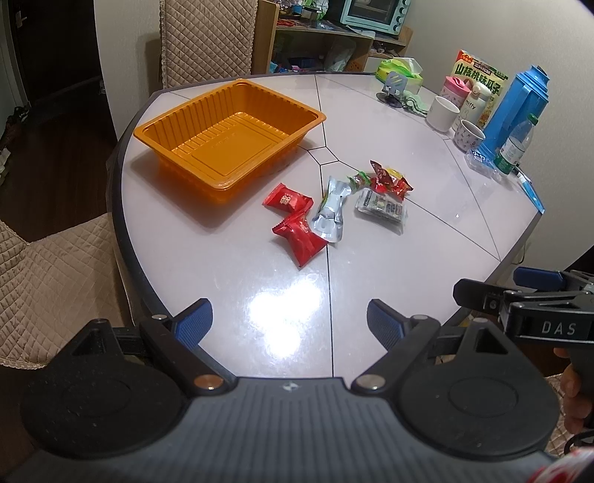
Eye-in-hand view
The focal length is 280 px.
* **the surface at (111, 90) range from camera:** 43.5 inches
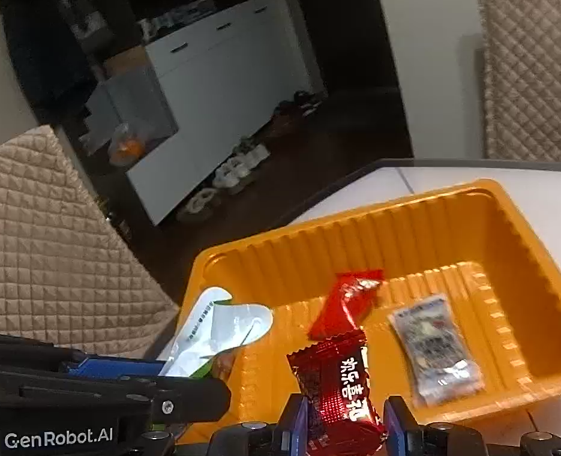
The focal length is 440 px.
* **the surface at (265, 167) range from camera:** 100.6 inches
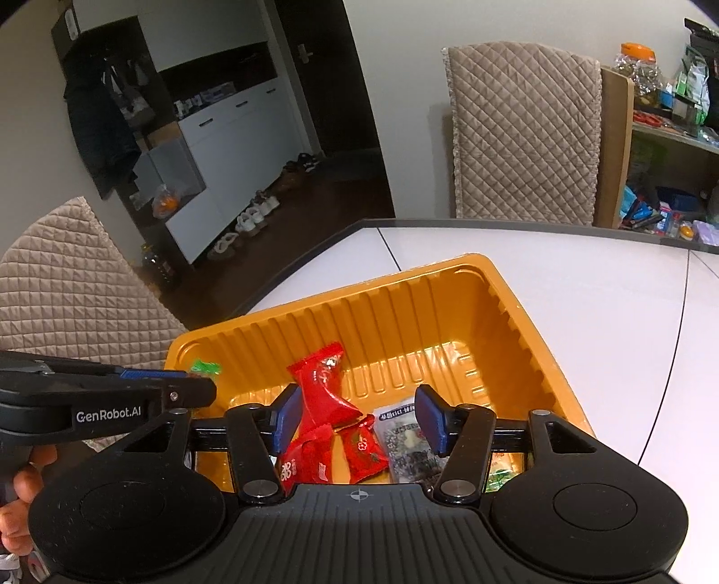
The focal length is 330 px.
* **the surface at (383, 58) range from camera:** 35.4 inches
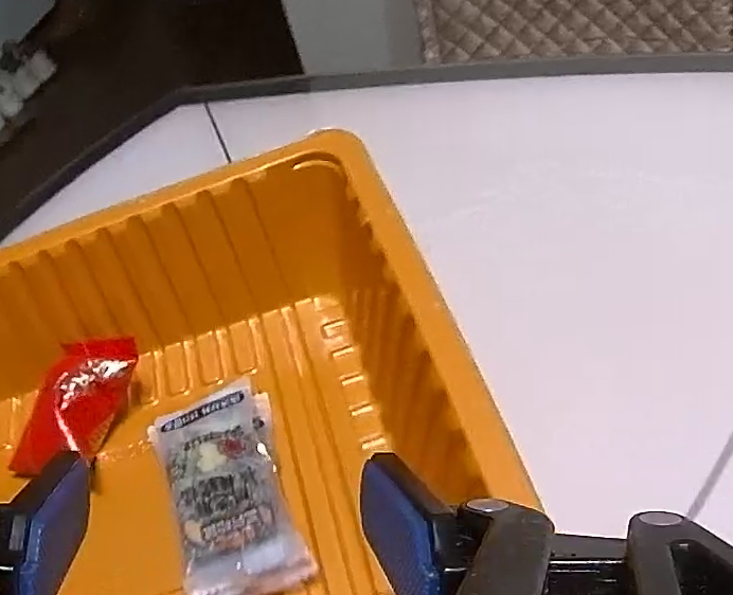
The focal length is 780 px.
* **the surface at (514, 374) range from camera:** 12.2 inches
